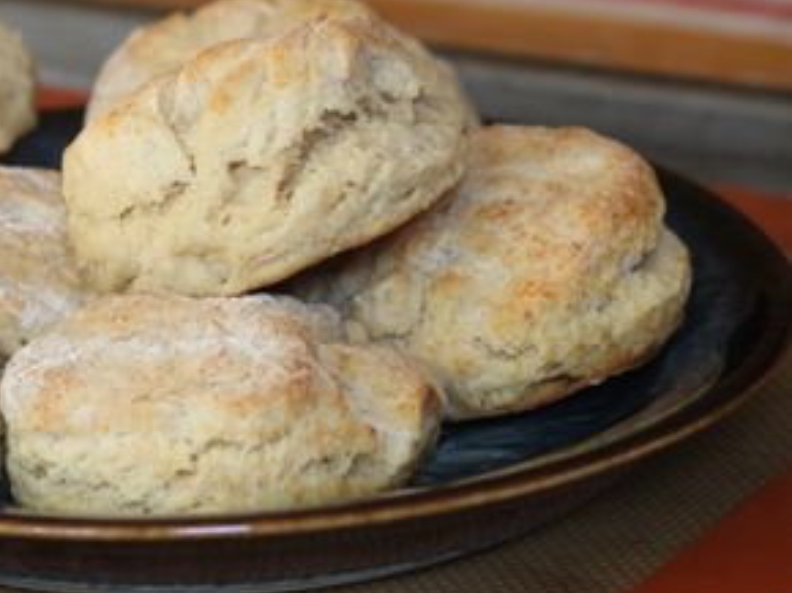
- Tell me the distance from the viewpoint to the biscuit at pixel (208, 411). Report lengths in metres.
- 0.557 metres
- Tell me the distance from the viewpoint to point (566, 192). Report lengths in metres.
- 0.621 metres
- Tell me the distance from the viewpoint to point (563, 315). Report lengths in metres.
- 0.604 metres
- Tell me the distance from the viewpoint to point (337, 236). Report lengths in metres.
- 0.597 metres
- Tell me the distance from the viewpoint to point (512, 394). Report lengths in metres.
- 0.605 metres
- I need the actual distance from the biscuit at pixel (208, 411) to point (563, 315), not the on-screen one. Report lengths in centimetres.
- 8.0 centimetres
